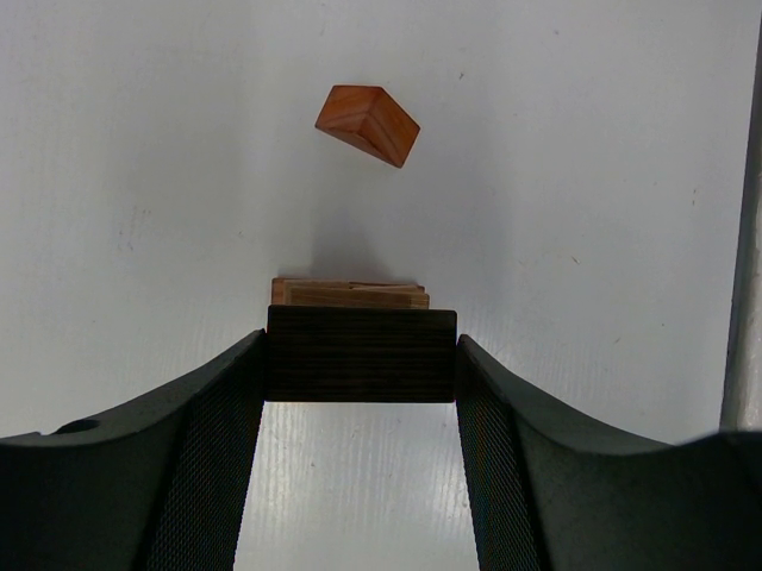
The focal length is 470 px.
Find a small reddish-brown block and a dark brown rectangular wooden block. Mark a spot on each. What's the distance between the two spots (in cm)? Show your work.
Small reddish-brown block: at (361, 115), depth ≈ 26.0 cm
Dark brown rectangular wooden block: at (329, 353), depth ≈ 14.3 cm
Offset in the image plane ≈ 11.7 cm
Depth offset = 26.0 − 14.3 = 11.7 cm
Distance = √(offset in the image plane² + depth offset²) = √(11.7² + 11.7²) = 16.5 cm
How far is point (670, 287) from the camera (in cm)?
30.1
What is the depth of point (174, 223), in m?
0.28
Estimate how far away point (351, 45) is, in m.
0.28
